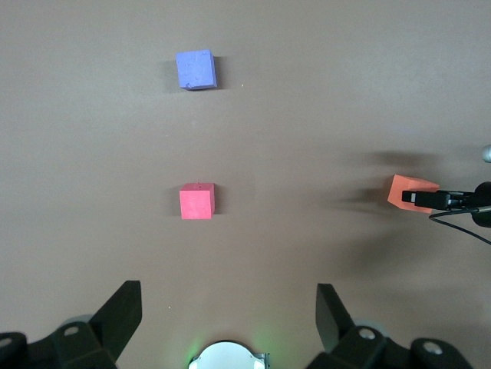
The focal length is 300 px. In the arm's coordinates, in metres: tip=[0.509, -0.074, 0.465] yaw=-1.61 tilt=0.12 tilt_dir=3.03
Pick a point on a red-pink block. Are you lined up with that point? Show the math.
Red-pink block: pixel (196, 196)
Going straight down, the gripper lands at: (244, 171)
Gap right in the picture ≈ -0.094 m
Gap up in the picture ≈ -0.039 m
Picture right, in the arm's axes = (cos(yaw), sin(yaw)) = (cos(-1.61), sin(-1.61)) = (-0.039, -0.999)
Picture up, in the arm's axes = (-sin(yaw), cos(yaw)) = (0.999, -0.039)
Move = gap right · picture right + gap up · picture up = -0.094 · (-0.039, -0.999) + (-0.039) · (0.999, -0.039) = (-0.035, 0.095) m
Goal = tip + move = (0.509, -0.074) + (-0.035, 0.095) = (0.474, 0.021) m
Distance to move = √((-0.035)² + 0.095²) = 0.101 m
Lined up (within 0.02 m)? 0.101 ≥ 0.02, so no
